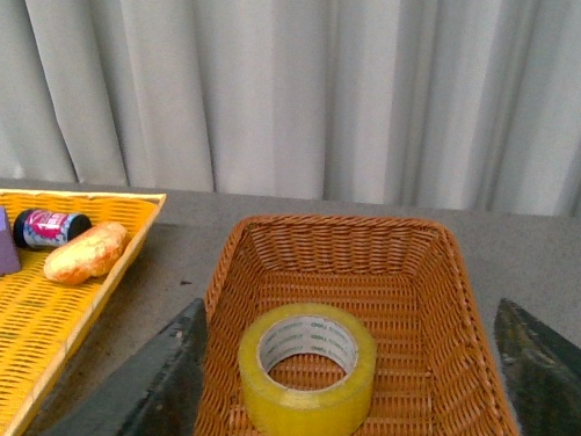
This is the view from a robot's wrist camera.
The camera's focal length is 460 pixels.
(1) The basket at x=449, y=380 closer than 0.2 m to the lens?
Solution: no
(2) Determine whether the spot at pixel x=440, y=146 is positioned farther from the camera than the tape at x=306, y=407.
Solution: yes
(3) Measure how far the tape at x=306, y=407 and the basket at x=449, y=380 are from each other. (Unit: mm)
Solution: Approximately 129 mm.
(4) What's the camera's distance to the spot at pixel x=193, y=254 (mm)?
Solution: Maybe 592 mm.
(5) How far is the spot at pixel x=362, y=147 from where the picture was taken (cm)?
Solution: About 66.6 cm.
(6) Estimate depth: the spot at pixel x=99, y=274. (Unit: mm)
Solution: Close to 519 mm.
